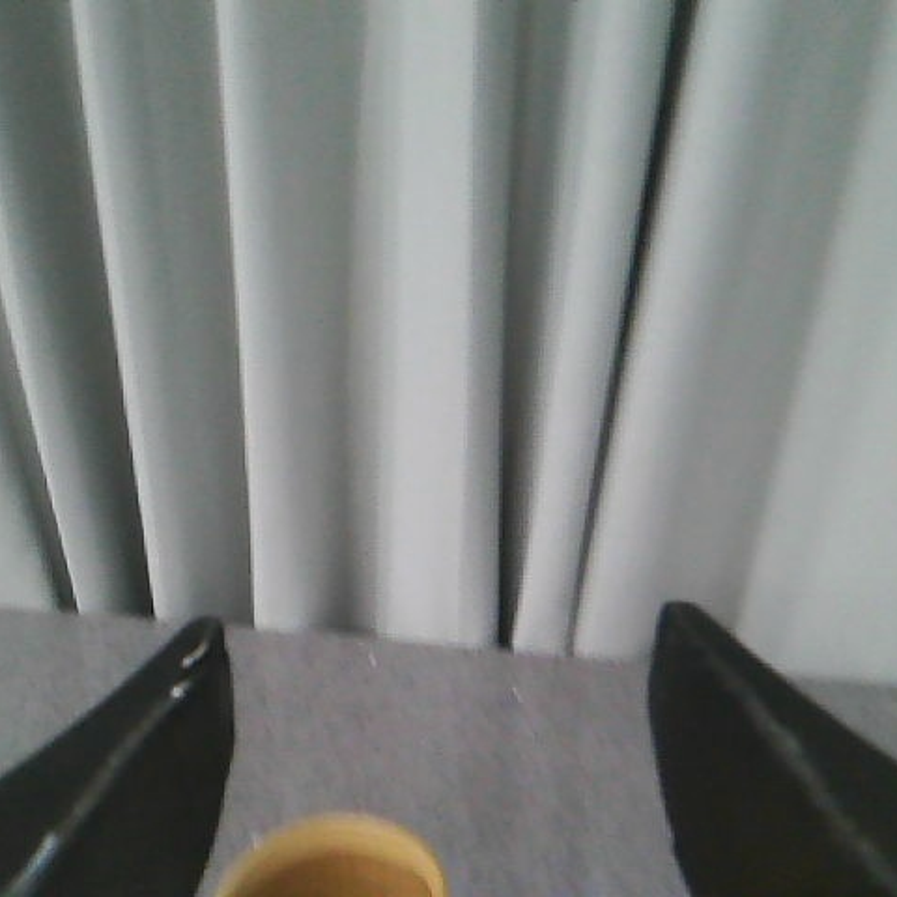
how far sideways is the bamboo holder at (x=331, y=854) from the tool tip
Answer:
Left 1.8 inches
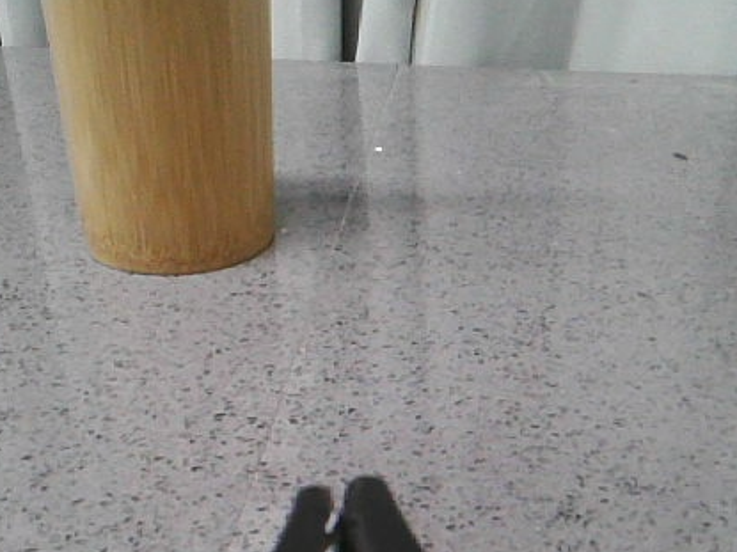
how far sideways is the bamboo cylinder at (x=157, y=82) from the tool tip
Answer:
Left 2.6 inches
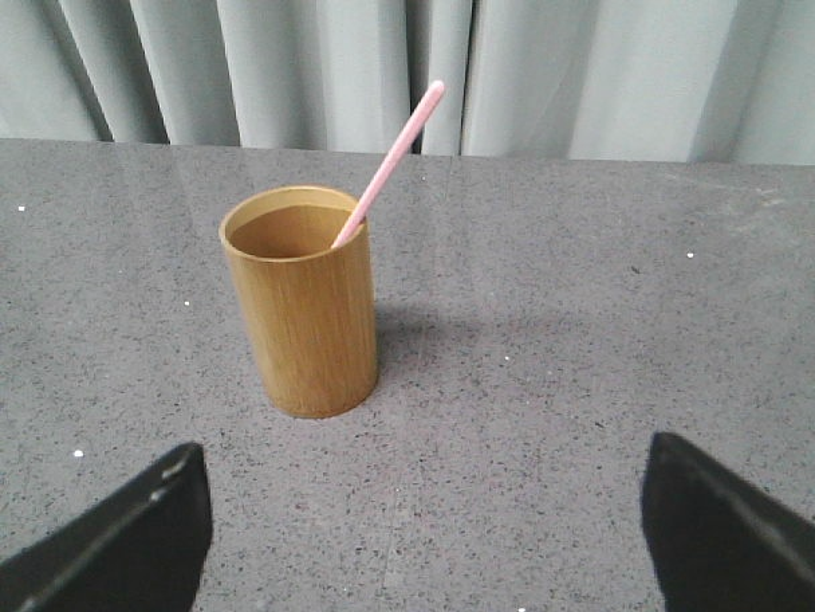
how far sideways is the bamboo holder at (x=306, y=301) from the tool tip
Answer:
Left 2.7 inches
